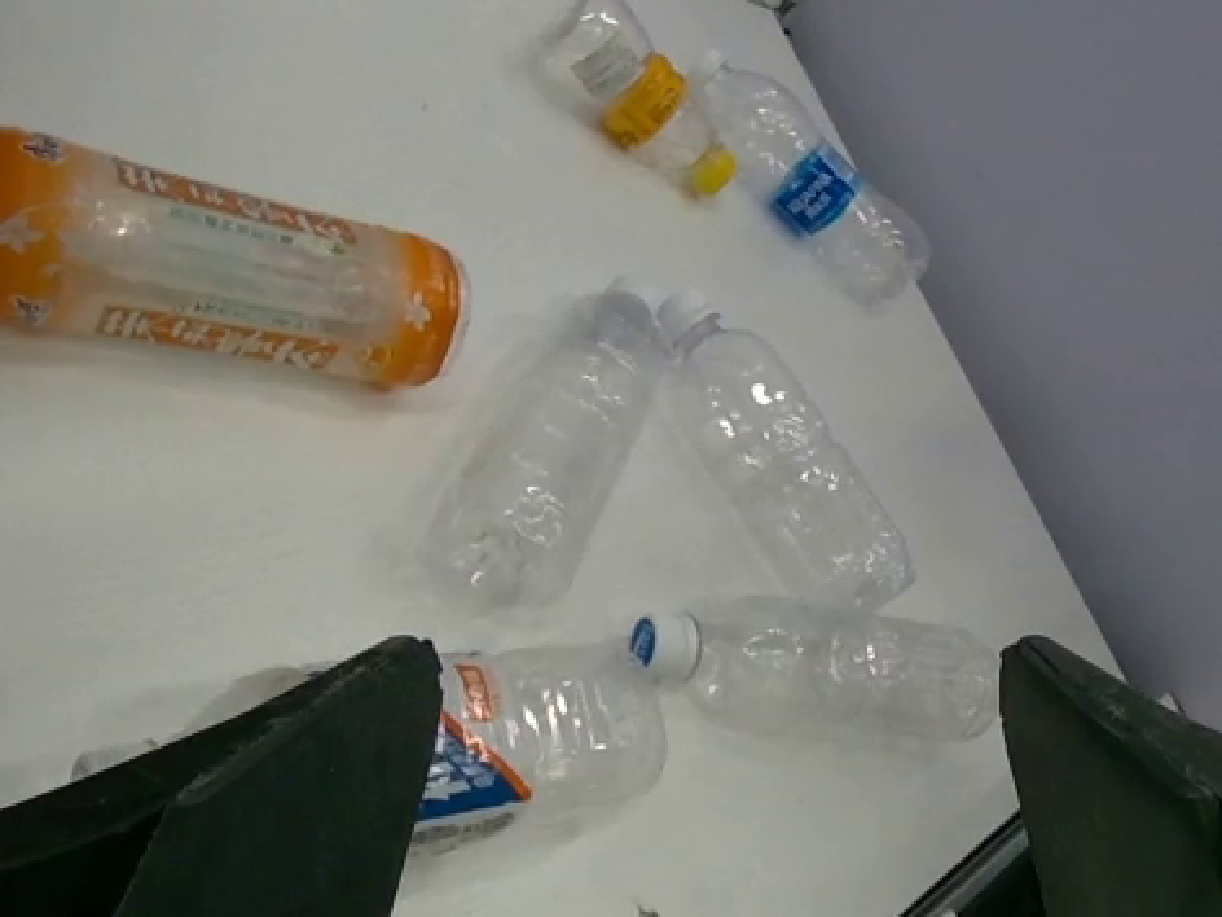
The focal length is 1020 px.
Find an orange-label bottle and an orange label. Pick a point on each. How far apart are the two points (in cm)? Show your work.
Orange-label bottle: pixel (73, 239), depth ≈ 32.9 cm
Orange label: pixel (643, 110), depth ≈ 63.4 cm
Gap in the image plane ≈ 22.7 cm
Depth gap = 63.4 − 32.9 = 30.5 cm
Straight-line distance = √(gap in the image plane² + depth gap²) = √(22.7² + 30.5²) = 38.0 cm
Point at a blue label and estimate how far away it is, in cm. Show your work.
Position in the image: (822, 187)
Edges: (785, 224), (847, 161)
Size in pixels = √((847 − 785)² + (224 − 161)²) = 88 px
Physical size ≈ 6.3 cm
Distance = focal length × physical size ÷ size in pixels = 1020 × 6.3 ÷ 88 = 73.0 cm
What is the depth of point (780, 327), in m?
0.700
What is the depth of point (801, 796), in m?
0.525
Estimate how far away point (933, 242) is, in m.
0.931
